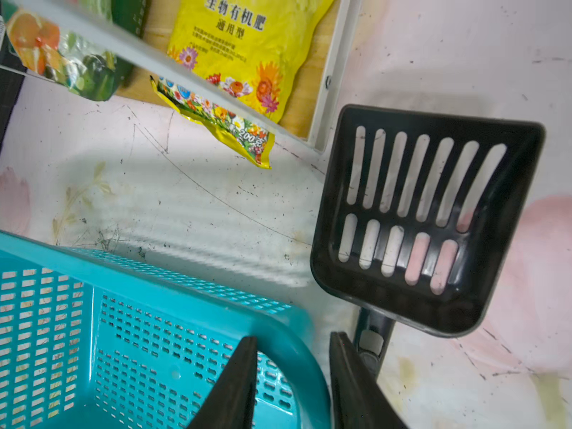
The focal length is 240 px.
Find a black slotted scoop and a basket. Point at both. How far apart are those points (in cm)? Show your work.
Black slotted scoop: at (464, 213), depth ~ 14.8 cm
Basket: at (93, 338), depth ~ 27.9 cm
Offset across the image ~ 36.5 cm
Depth offset = 27.9 - 14.8 = 13.1 cm
Total distance = sqrt(offset across the image**2 + depth offset**2) = sqrt(36.5**2 + 13.1**2) = 38.8 cm
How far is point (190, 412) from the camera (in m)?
0.232
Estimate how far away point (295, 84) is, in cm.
15.2
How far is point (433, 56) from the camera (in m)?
0.154
